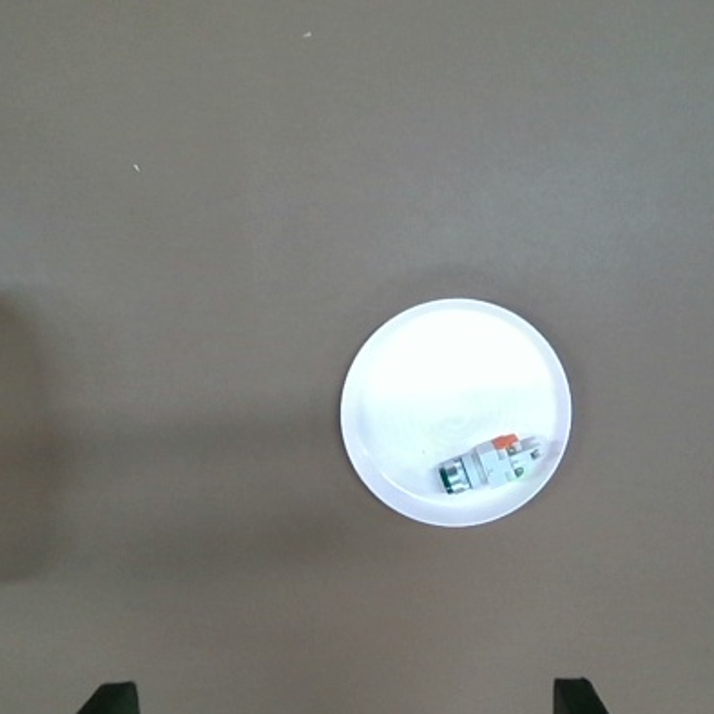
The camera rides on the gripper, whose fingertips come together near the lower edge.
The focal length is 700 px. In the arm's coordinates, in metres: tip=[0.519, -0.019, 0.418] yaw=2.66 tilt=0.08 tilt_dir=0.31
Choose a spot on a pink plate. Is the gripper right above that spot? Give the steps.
Pink plate: pixel (435, 381)
Spot straight below the gripper: (405, 421)
Offset right in the picture ≈ 0.024 m
Offset up in the picture ≈ 0.033 m
Picture right, in the arm's axes = (cos(yaw), sin(yaw)) = (cos(2.66), sin(2.66)) = (-0.886, 0.463)
Picture up, in the arm's axes = (-sin(yaw), cos(yaw)) = (-0.463, -0.886)
Move = offset right × picture right + offset up × picture up = 0.024 × (-0.886, 0.463) + 0.033 × (-0.463, -0.886) = (-0.037, -0.018) m
Goal = tip + move = (0.519, -0.019) + (-0.037, -0.018) = (0.482, -0.037) m
Distance to move = √((-0.037)² + (-0.018)²) = 0.041 m
Lined up (within 0.02 m)? 0.041 ≥ 0.02, so no
